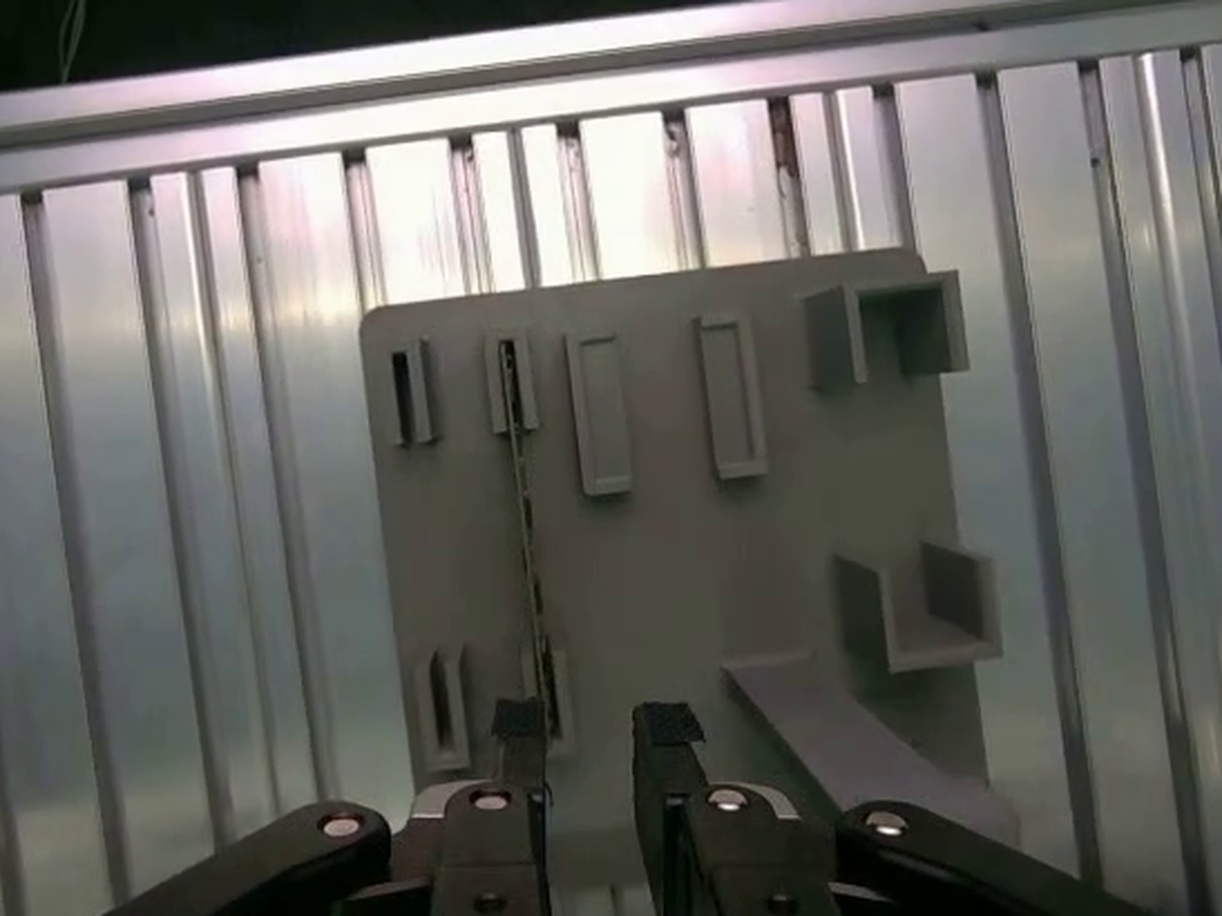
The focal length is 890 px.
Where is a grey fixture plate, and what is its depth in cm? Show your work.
Location: (742, 488)
Edge pixels: (395, 606), (956, 538)
Size in pixels = √((956 − 395)² + (606 − 538)²) = 565 px
True size ≈ 20.4 cm
Distance = focal length × true size ÷ size in pixels = 890 × 20.4 ÷ 565 = 32.1 cm
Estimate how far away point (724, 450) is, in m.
0.310
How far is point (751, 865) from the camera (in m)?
0.099
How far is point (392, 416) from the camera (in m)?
0.299
